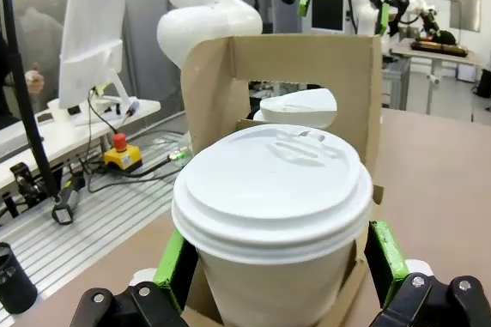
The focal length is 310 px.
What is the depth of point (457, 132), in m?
0.578
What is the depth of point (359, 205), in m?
0.096
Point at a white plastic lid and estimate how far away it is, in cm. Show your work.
Position in the image: (278, 193)
Endpoints: (174, 194), (372, 194)
Span in pixels = 372 - 174 = 198 px
Physical span ≈ 6.8 cm
Distance from the camera = focal length · physical span / span in pixels = 310 · 6.8 / 198 = 10.6 cm
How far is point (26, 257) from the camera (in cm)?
48.6
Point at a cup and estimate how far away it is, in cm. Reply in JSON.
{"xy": [9, 283], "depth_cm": 35.4}
